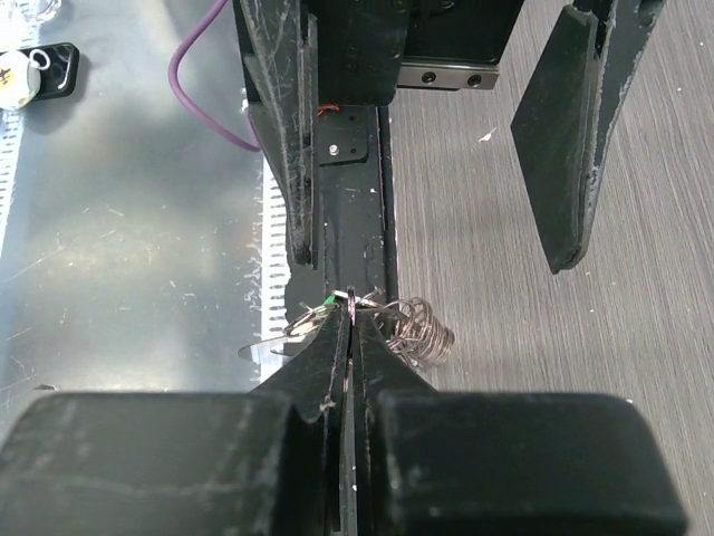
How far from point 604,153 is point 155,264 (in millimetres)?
453

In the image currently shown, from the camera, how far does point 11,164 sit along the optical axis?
0.55 metres

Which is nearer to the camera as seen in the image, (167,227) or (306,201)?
(306,201)

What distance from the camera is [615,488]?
30 millimetres

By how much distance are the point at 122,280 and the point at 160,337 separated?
83mm

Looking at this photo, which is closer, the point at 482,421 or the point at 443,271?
the point at 482,421

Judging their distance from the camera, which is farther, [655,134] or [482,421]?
[655,134]

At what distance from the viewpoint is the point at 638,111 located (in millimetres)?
424

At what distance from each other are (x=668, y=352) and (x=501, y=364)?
13.8 cm

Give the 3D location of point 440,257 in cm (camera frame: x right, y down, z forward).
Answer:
(7.9, -1.0, 42.4)

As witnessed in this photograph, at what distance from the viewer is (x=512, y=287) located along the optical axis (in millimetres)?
404

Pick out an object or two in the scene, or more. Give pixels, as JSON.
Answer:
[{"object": "thin metal keyring", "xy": [350, 299]}]

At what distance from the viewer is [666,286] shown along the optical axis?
38.0 centimetres

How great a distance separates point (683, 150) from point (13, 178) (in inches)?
29.63

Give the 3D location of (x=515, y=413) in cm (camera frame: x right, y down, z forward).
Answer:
(1.2, 1.1, 3.4)

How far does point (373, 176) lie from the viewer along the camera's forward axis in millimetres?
456

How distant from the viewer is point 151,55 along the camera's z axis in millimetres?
554

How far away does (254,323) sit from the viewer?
0.44 metres
